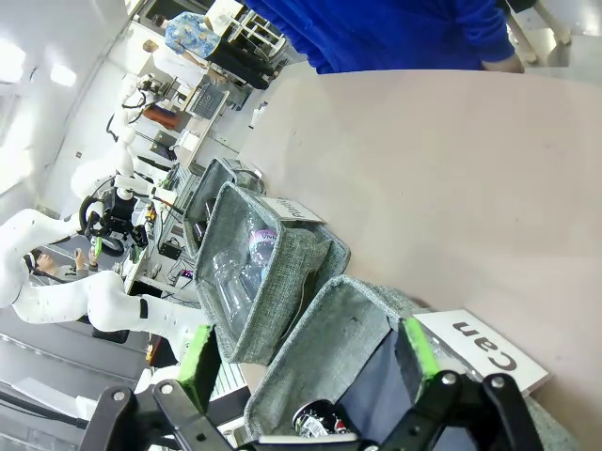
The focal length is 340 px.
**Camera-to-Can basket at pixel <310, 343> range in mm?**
Relative to the camera, the Can basket at pixel <310, 343> sits at a depth of 364 mm.

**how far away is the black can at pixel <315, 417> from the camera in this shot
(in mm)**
Along the camera's viewing axis, the black can at pixel <315, 417> is 329 mm out.

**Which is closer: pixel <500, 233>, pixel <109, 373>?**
Of the two, pixel <500, 233> and pixel <109, 373>, the one nearest the camera is pixel <500, 233>.

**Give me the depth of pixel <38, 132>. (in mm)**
The camera sees pixel <38, 132> at a depth of 3148 mm.

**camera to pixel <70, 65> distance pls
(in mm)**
Measured from the camera, pixel <70, 65> is 3133 mm away.

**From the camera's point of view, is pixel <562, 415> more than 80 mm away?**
Yes

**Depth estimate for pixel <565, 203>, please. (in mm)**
Relative to the camera, pixel <565, 203> sits at a depth of 243 mm.

